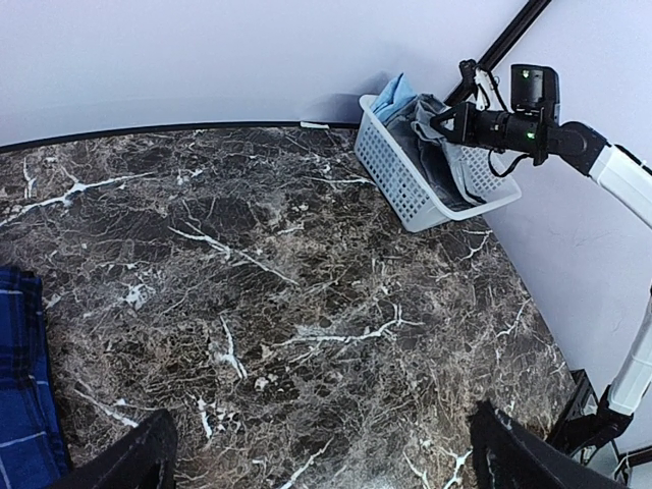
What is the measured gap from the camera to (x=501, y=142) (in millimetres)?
437

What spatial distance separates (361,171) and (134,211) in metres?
0.385

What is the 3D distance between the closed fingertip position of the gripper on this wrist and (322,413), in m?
0.286

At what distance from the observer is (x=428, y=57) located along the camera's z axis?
0.622m

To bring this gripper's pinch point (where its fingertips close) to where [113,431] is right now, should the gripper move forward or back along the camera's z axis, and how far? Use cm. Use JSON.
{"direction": "forward", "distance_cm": 15.7}

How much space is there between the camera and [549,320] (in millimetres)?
698

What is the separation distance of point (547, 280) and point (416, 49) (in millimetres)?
587

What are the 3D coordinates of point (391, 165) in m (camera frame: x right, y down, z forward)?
(0.118, -0.127, 0.536)

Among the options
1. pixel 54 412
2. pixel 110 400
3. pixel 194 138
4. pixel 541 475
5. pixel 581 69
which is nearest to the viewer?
pixel 541 475

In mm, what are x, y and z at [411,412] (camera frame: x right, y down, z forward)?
(117, 208, 393)

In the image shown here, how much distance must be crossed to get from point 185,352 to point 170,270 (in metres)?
0.094

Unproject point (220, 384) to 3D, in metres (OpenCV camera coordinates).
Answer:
(-0.096, 0.138, 0.321)

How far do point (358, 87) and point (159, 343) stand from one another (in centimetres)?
55.9

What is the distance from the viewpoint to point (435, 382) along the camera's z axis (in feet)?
1.423

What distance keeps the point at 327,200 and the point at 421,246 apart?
17.8 centimetres

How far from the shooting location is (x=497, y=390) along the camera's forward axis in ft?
1.553

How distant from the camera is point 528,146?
402 millimetres

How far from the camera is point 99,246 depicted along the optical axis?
0.335 m

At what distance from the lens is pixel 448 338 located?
0.486 metres

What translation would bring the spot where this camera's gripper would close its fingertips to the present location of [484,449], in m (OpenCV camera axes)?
(0.046, 0.005, -0.011)

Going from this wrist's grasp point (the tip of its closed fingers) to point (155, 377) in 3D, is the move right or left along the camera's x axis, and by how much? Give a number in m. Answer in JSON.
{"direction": "left", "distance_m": 0.158}

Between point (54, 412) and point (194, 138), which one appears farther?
point (194, 138)

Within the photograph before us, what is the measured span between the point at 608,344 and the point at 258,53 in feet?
2.979

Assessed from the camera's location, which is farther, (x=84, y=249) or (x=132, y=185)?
(x=132, y=185)

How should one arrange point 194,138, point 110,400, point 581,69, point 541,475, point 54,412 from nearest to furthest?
point 541,475 → point 54,412 → point 110,400 → point 194,138 → point 581,69

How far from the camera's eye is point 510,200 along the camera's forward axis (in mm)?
608

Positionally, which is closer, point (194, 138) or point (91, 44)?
point (91, 44)
